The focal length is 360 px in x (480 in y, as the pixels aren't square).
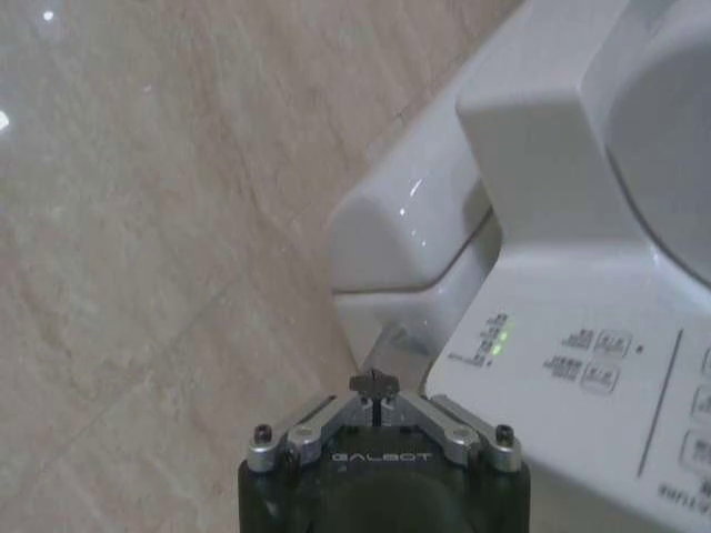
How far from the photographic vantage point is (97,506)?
299 mm

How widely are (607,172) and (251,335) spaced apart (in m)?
0.31

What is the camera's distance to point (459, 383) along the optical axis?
0.19 m

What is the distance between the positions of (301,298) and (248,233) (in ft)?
0.25

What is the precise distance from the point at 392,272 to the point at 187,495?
0.798 ft

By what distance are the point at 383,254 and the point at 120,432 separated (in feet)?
0.83

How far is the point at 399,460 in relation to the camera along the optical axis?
4.74 inches

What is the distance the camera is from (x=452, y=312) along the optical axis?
26.3cm

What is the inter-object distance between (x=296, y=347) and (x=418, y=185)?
0.20 metres

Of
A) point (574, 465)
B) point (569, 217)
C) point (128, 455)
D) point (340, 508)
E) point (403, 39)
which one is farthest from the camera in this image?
point (403, 39)

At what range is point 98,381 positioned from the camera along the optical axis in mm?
306

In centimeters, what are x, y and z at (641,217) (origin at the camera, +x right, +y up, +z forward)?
(13.8, 2.1, 17.5)

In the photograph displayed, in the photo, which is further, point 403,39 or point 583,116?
point 403,39

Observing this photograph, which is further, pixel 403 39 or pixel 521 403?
pixel 403 39

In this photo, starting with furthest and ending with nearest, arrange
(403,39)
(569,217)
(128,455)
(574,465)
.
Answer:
(403,39) > (128,455) > (569,217) > (574,465)

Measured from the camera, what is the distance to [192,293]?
1.123 ft

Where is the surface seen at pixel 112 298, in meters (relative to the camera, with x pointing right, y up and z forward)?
(-0.218, -0.016, 0.316)

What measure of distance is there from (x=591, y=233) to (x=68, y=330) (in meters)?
0.39

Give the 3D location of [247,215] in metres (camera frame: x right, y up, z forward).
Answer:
(-0.118, 0.045, 0.377)

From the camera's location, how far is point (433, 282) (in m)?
0.27

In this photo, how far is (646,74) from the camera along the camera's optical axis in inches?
5.81

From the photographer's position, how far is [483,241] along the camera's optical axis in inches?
10.85

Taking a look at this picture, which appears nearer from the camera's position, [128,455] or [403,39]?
[128,455]
